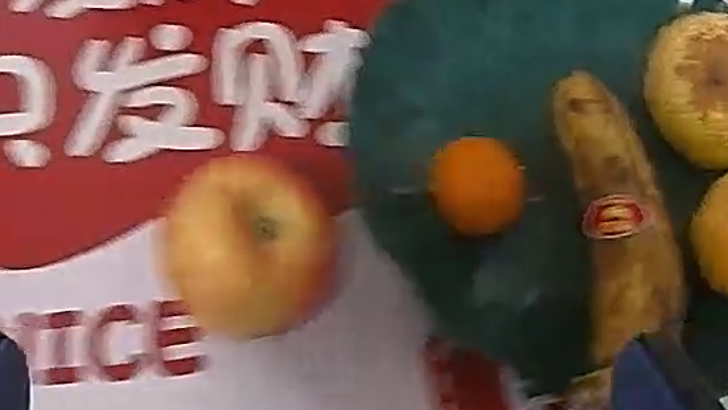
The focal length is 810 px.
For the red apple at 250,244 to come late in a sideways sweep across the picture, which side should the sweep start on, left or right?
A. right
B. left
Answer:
A
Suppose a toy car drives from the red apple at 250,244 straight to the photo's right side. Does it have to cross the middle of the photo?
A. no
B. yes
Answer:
B
